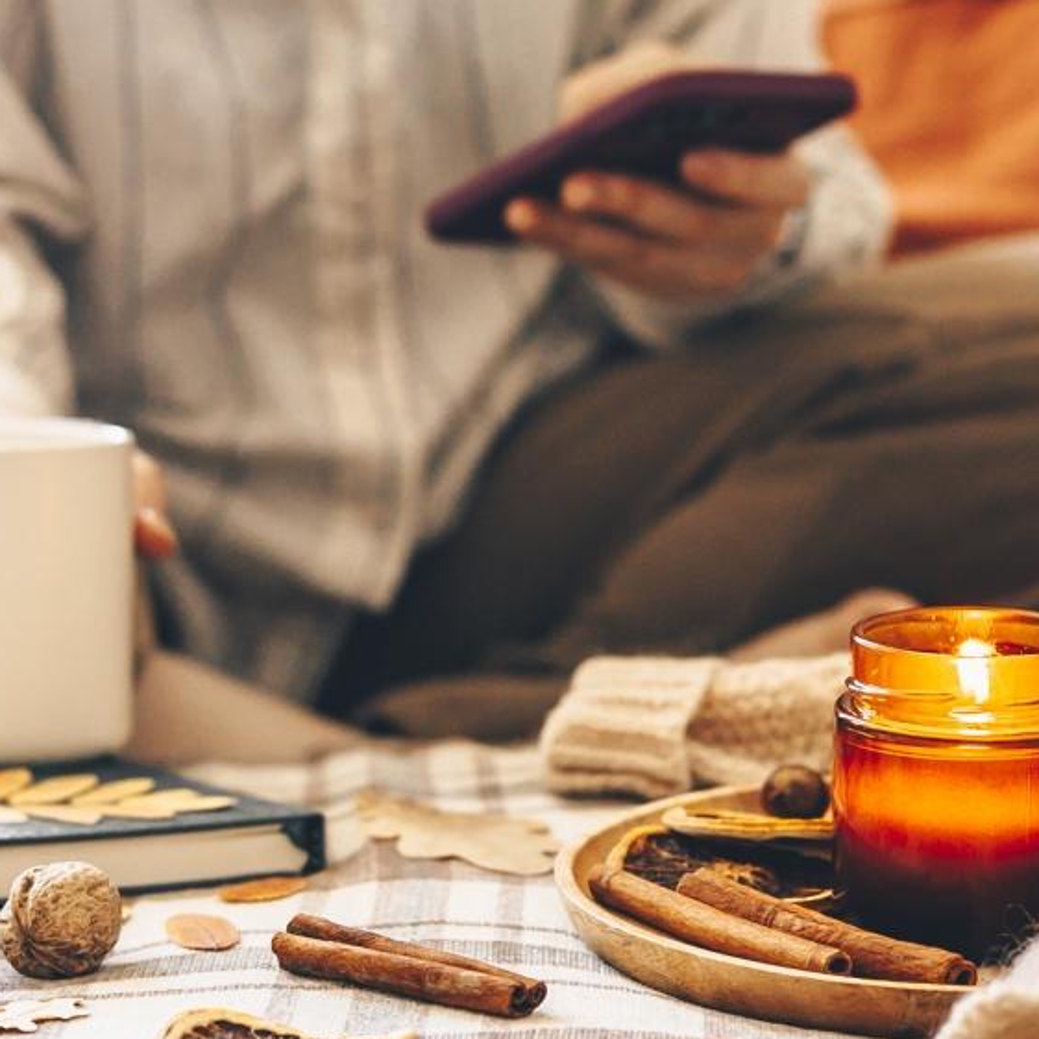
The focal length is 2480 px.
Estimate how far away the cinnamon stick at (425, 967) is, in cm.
64.6
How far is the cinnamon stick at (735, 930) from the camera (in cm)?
63.1
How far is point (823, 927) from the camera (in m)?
0.616
